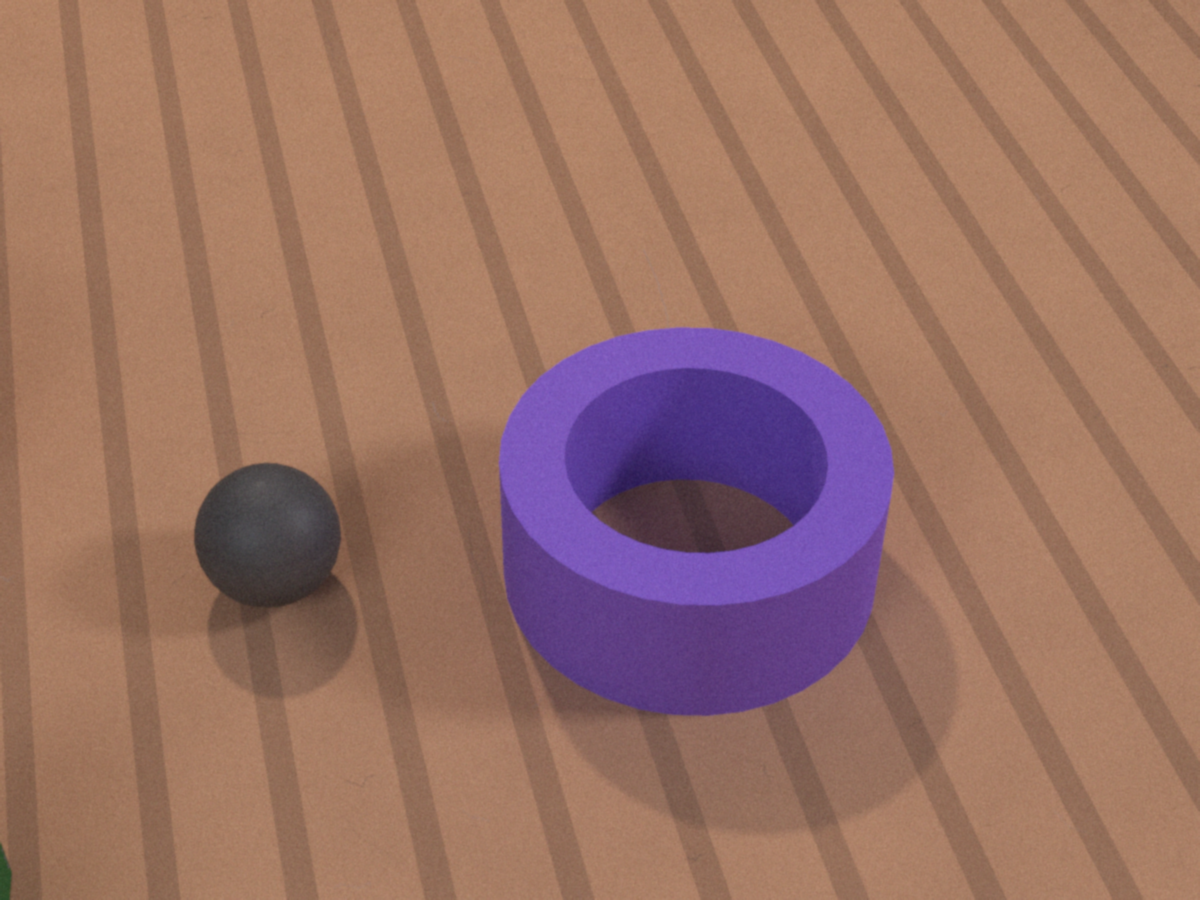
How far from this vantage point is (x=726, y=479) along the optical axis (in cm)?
60.2

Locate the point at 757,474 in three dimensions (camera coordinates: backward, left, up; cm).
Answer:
(-59.4, -4.9, -0.8)

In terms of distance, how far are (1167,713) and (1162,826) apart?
4.0 centimetres

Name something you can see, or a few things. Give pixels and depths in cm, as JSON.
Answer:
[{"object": "ball", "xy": [267, 535], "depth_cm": 53.6}]

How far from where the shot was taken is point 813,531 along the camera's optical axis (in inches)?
20.64

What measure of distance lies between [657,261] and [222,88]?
8.05 inches

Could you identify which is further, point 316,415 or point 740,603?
point 316,415

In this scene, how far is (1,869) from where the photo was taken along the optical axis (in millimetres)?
487

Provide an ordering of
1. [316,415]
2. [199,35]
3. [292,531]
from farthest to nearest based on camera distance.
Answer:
[199,35] > [316,415] > [292,531]

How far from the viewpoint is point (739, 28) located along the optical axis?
79.7 cm

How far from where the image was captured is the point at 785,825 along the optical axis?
1.680 feet

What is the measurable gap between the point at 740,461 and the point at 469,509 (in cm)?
8.7

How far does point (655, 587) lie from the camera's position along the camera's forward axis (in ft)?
1.670

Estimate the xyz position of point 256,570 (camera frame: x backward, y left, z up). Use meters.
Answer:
(-0.538, 0.098, -0.034)

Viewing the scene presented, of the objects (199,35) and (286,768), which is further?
(199,35)

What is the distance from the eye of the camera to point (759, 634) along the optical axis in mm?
517

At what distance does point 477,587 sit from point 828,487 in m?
0.112

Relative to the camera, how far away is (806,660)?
0.535 meters
